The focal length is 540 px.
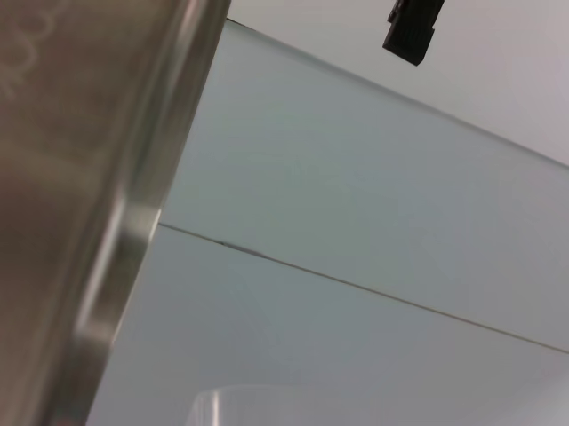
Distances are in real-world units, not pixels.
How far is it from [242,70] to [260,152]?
0.154 metres

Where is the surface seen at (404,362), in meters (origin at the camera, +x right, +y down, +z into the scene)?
(0.117, 0.152, 0.555)

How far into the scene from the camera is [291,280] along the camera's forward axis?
56.6 cm

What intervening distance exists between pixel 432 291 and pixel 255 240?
218 mm

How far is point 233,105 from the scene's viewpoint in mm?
701

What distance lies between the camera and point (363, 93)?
0.822 metres

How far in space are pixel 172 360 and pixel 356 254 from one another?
0.815 ft

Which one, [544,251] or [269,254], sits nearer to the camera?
[269,254]

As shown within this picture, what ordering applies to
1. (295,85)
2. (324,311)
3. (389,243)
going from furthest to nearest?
(295,85), (389,243), (324,311)

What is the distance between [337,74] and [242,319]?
1.514ft

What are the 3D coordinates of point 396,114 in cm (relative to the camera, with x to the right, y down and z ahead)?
(16.2, -15.3, 82.1)

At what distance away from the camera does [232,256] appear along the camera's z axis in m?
0.558

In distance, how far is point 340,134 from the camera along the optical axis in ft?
2.447

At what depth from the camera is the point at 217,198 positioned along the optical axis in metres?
0.597

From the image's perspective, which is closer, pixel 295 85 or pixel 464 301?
pixel 464 301

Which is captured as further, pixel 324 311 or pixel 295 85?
pixel 295 85

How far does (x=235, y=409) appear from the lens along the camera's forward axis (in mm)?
463

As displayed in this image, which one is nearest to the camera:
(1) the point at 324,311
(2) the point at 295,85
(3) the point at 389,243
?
(1) the point at 324,311

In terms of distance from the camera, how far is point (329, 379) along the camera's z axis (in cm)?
51.2

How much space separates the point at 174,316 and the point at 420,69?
1.778 feet

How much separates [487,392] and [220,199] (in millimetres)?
352

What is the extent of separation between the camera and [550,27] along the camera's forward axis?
73.2cm

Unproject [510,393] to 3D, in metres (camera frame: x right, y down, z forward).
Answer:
(0.236, 0.192, 0.582)
